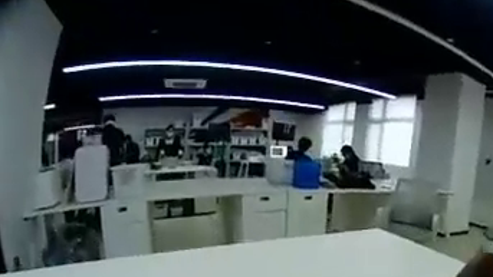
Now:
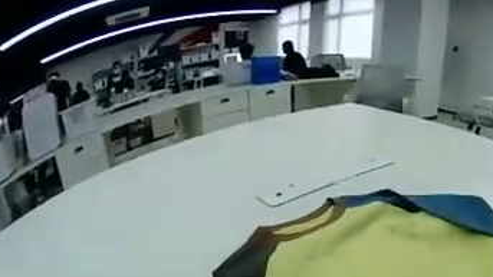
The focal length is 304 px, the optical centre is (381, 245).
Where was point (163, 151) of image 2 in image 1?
[198, 251]
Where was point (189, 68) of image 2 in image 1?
[237, 149]
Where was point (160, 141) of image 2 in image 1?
[200, 218]
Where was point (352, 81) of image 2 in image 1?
[387, 194]
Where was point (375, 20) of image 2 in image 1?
[415, 129]
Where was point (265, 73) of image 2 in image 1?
[305, 177]
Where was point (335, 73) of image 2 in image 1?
[371, 185]
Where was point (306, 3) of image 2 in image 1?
[352, 104]
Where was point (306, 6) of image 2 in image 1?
[352, 106]
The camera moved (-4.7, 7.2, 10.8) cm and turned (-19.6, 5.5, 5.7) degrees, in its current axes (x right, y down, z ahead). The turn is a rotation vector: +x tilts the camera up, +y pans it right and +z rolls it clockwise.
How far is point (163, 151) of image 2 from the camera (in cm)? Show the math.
Same point in image 1: (198, 251)
Lens distortion: too large to triangulate
Estimated depth: about 69.4 cm
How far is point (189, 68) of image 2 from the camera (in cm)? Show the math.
Same point in image 1: (237, 149)
Lens distortion: too large to triangulate
Estimated depth: about 419.8 cm
